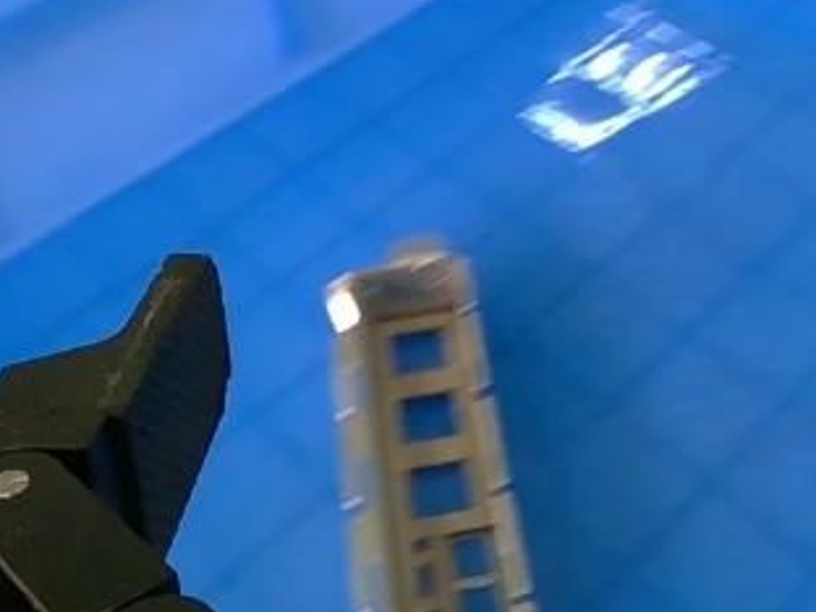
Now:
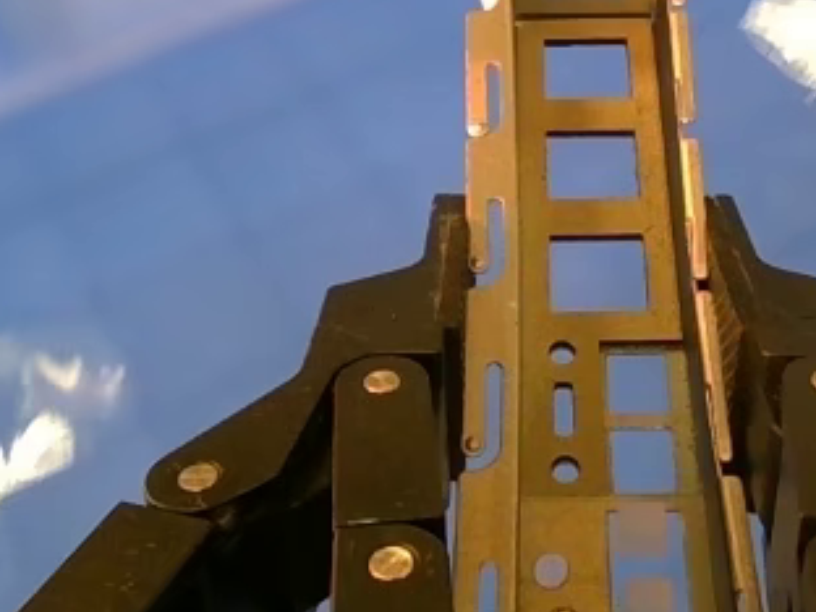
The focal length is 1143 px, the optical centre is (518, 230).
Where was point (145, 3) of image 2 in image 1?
[55, 182]
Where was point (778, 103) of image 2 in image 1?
[560, 169]
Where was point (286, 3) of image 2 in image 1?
[165, 162]
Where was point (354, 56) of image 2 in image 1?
[230, 193]
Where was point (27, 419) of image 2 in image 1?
hidden
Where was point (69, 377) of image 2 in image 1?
hidden
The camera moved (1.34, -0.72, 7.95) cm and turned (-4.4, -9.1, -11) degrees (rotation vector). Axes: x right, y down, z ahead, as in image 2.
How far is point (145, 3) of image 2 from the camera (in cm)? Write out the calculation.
In image 1: (55, 182)
Lens distortion: small
Corrected for the turn = (55, 182) rotated by (4.4, 9.1, 11) degrees = (276, 31)
Disparity in x = 276 - 145 = 131 px
Pixels from centre = 276 - 518 = -242 px
Depth = (focal length · move right - pixels from centre · move ahead) / disparity = (1143 · 1.34 - (-242) · 7.95) / 131 = (1531.62 - (-1923.9)) / 131 = 3455.52 / 131 = 26.4 cm
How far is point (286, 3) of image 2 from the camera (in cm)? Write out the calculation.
In image 1: (165, 162)
Lens distortion: small
Corrected for the turn = (165, 162) rotated by (4.4, 9.1, 11) degrees = (380, 30)
Disparity in x = 380 - 286 = 94 px
Pixels from centre = 380 - 518 = -138 px
Depth = (focal length · move right - pixels from centre · move ahead) / disparity = (1143 · 1.34 - (-138) · 7.95) / 94 = (1531.62 - (-1097.1)) / 94 = 2628.72 / 94 = 28.0 cm
